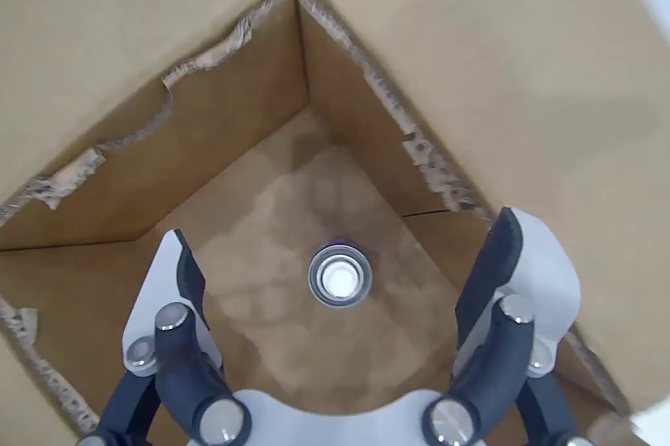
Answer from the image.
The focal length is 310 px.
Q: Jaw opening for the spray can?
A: approximately 0.04 m
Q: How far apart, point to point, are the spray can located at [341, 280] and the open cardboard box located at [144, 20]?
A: approximately 0.18 m
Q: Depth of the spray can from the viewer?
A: approximately 0.20 m
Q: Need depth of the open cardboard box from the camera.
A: approximately 0.15 m
